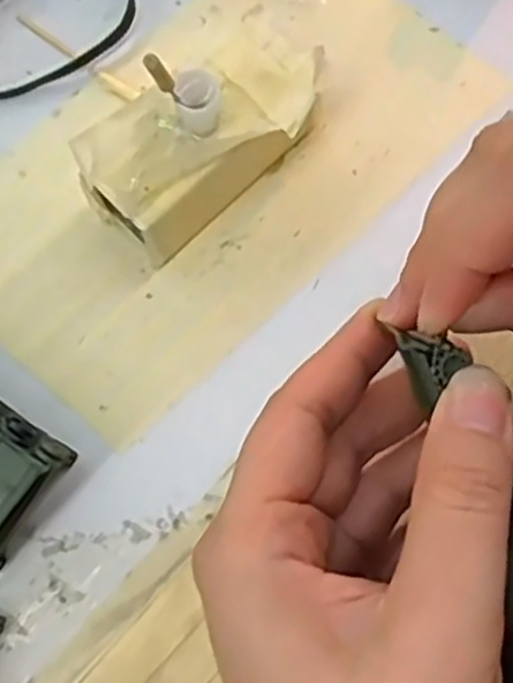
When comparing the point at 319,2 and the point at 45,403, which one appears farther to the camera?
the point at 319,2

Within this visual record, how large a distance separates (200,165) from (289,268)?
4.8 cm

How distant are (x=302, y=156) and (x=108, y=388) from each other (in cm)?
10.6

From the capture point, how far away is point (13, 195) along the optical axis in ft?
0.961

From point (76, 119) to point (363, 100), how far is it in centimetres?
10.5

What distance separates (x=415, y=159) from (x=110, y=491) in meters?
0.154

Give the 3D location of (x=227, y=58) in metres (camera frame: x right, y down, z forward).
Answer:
(-0.009, -0.093, 0.265)

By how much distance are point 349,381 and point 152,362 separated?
0.281ft

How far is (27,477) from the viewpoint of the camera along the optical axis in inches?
8.80

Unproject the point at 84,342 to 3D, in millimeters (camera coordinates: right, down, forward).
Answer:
(-57, 0, 275)

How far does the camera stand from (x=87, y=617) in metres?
0.252

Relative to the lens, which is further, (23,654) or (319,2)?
(319,2)

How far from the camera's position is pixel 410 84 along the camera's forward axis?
0.978ft

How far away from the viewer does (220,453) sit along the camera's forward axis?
264 mm

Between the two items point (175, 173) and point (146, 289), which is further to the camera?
point (146, 289)

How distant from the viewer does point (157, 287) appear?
0.280 metres

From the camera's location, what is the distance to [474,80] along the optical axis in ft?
0.973

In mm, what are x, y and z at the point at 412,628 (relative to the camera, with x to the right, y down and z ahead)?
(30, 55, 157)

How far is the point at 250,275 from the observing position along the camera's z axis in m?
0.278

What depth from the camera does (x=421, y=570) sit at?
15.9 cm
